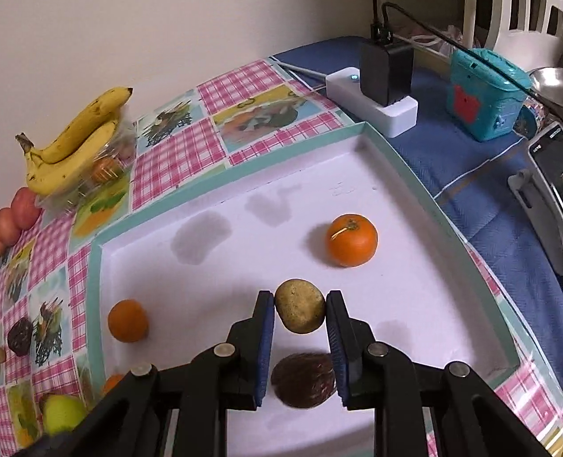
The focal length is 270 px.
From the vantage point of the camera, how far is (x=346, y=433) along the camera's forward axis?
131mm

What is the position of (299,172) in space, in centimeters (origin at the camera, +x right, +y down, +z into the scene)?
(1.6, -5.0, 24.2)

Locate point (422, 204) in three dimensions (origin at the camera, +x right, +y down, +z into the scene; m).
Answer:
(0.104, -0.018, 0.181)

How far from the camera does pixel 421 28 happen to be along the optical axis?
13.78 inches

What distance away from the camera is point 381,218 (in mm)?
201

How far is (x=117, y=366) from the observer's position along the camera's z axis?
0.184 m

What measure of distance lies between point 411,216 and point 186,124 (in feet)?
1.054

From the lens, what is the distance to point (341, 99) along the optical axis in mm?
283

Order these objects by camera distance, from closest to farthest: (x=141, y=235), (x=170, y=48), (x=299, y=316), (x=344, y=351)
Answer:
(x=344, y=351) → (x=299, y=316) → (x=141, y=235) → (x=170, y=48)

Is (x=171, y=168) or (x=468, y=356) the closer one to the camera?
(x=468, y=356)

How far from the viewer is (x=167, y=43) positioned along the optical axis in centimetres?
34.2

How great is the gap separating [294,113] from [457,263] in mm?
229

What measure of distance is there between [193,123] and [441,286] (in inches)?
14.01

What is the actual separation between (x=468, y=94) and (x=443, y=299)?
0.211m

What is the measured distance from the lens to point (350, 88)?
0.268 m

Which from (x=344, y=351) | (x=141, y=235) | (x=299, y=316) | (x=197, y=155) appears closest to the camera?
(x=344, y=351)

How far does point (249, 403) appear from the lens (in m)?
0.066

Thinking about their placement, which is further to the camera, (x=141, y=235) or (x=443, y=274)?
(x=141, y=235)

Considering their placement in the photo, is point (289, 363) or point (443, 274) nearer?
point (289, 363)

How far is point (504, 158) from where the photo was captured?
206mm

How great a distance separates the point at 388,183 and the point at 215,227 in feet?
0.500

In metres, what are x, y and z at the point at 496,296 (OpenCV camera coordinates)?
(0.157, 0.050, 0.149)

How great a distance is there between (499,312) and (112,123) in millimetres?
459
